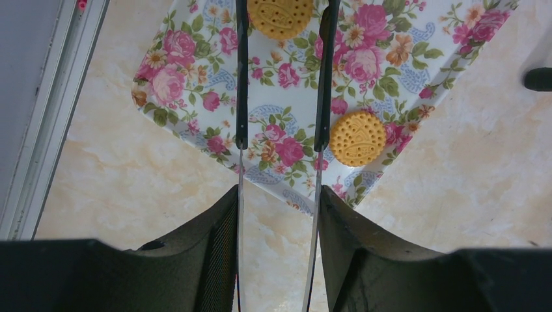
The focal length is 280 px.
> In this image, is the floral mat seen at [286, 117] over 20 cm away from the camera? Yes or no?
Yes.
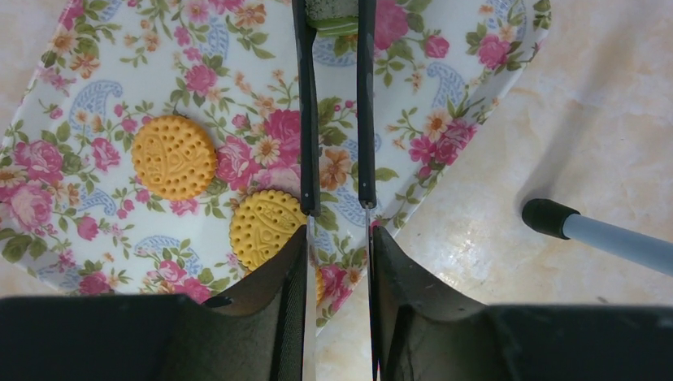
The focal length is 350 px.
> In this image, is the tripod leg seen at [552, 218] over 30 cm away from the camera? Yes or no?
No.
